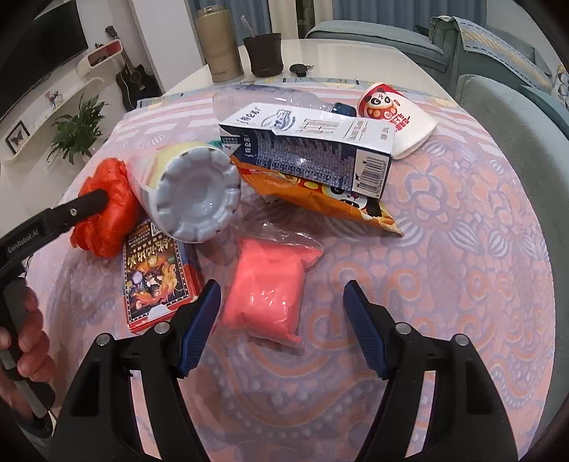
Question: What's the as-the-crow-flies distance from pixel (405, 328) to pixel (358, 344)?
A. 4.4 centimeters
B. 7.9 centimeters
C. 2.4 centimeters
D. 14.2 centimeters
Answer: A

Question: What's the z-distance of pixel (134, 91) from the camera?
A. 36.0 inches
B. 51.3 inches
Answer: B

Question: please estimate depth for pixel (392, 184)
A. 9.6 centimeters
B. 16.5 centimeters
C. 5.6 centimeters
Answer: B

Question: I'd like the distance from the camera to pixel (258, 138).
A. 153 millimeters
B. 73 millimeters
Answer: A

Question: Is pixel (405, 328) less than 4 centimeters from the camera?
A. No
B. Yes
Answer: A

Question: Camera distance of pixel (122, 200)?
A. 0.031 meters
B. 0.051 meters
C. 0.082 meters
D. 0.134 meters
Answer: D

